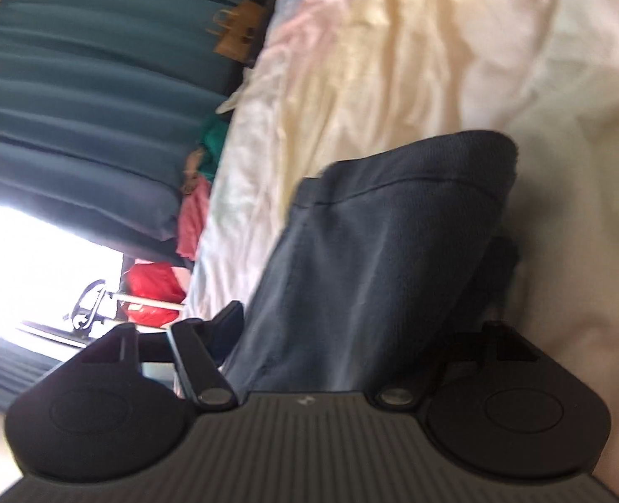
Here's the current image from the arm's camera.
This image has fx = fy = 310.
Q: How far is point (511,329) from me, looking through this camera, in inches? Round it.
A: 3 inches.
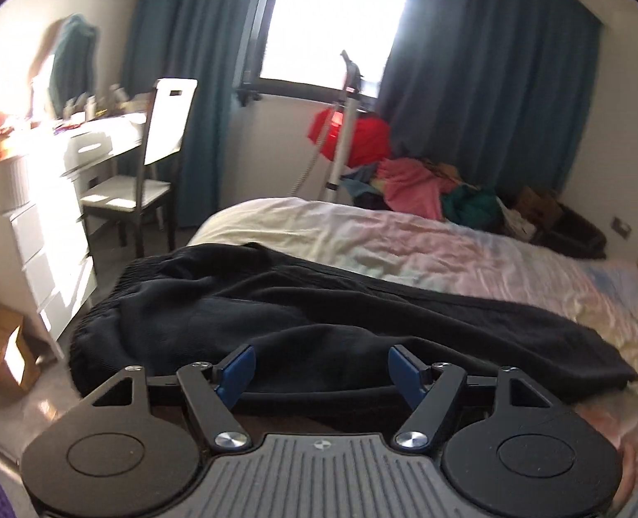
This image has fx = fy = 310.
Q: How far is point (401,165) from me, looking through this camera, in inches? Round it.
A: 64 inches.
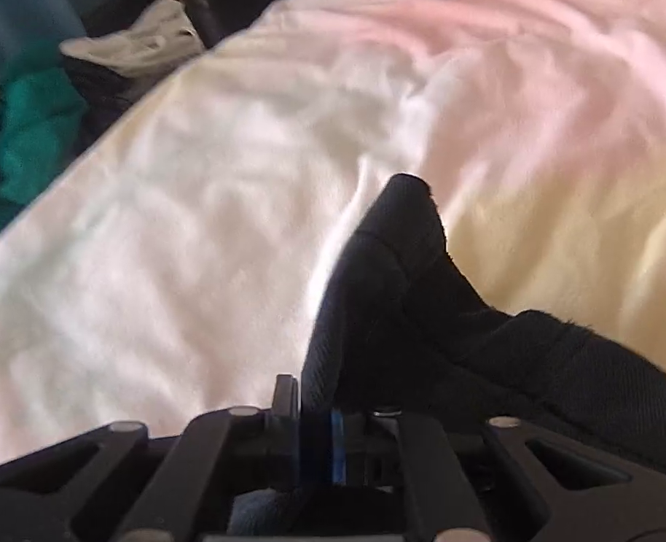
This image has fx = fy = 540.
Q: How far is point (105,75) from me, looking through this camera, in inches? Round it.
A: 34 inches.
